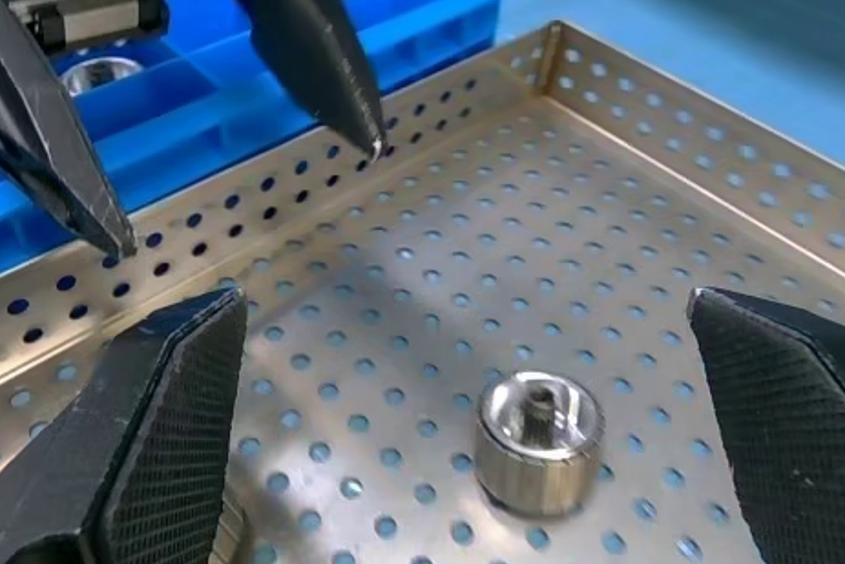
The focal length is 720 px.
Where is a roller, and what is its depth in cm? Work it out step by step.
Pixel: (535, 435)
Edge pixels: (531, 519), (544, 373)
Apparent span = √((544 - 531)² + (519 - 373)²) = 147 px
Actual span ≈ 4.1 cm
Depth = focal length · actual span / apparent span = 720 · 4.1 / 147 = 20.1 cm
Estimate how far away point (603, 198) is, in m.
0.302
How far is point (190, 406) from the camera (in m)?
0.079
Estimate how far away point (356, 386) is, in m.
0.230
